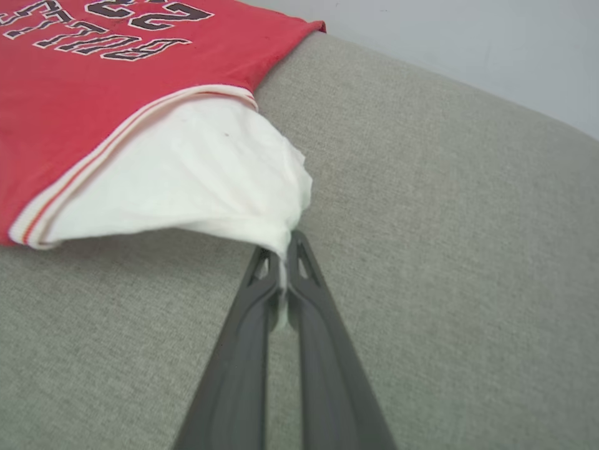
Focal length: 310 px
> Which object has the greater depth, point (316,39) or point (234,179)?
A. point (316,39) B. point (234,179)
A
> How far is point (358,130) from me, looking through this camera?
A. 9.4 in B. 14.6 in C. 3.8 in D. 6.0 in
A
> distance from camera to point (5,215)?
A. 23.2 in B. 2.7 in C. 11.3 in D. 5.5 in
D
> Point (203,179) vs point (470,39), which is nearer the lens?
A. point (203,179) B. point (470,39)
A
> Point (234,179) and point (590,249): distance?
A. 5.6 in B. 1.7 in C. 10.3 in D. 3.1 in
C
> please estimate depth for point (590,249)
A. 9.0 in B. 15.1 in
A
